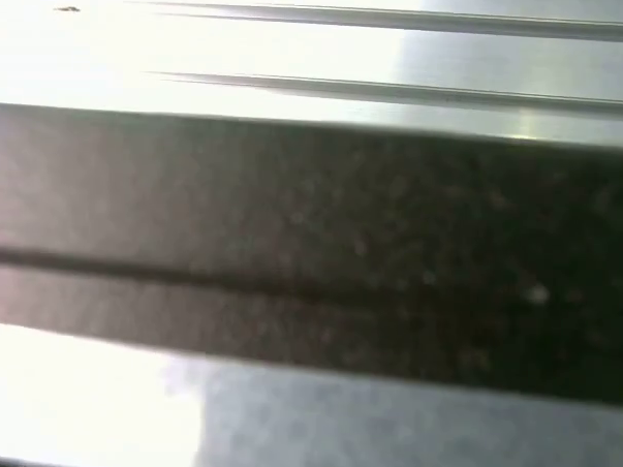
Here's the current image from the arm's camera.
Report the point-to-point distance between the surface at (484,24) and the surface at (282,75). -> approx. 10.3 cm
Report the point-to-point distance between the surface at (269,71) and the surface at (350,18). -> approx. 5.0 cm
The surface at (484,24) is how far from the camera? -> approx. 20.6 cm
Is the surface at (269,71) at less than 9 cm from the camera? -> nope
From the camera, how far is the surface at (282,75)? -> approx. 20.5 cm
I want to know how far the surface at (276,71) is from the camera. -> approx. 20.9 cm
